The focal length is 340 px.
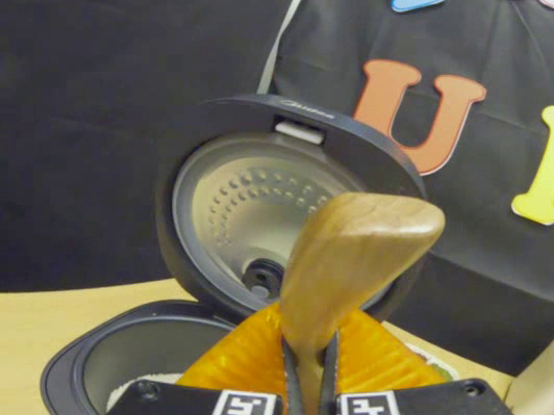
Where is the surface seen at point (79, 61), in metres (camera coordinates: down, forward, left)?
(-0.467, 0.775, 0.605)

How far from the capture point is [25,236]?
0.916m

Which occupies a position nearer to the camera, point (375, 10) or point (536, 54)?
point (536, 54)

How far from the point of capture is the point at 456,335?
0.633 metres

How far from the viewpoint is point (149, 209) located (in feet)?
2.769

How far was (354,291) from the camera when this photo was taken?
0.098 m

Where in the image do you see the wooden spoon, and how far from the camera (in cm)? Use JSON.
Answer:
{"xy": [352, 247], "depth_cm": 9.0}

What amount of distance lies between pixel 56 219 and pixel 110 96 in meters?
0.498

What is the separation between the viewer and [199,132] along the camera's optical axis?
0.205 meters

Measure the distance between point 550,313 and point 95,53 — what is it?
139.3 cm

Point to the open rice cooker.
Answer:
(123, 361)

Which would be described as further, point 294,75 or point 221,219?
point 294,75

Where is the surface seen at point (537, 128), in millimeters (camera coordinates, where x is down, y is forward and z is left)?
(-180, 545, -572)

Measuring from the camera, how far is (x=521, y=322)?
545 millimetres

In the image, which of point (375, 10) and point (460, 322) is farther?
point (375, 10)

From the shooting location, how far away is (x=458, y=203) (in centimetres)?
65.5

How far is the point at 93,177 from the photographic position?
854mm

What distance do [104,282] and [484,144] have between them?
3.767 feet

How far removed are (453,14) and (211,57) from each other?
0.653 metres
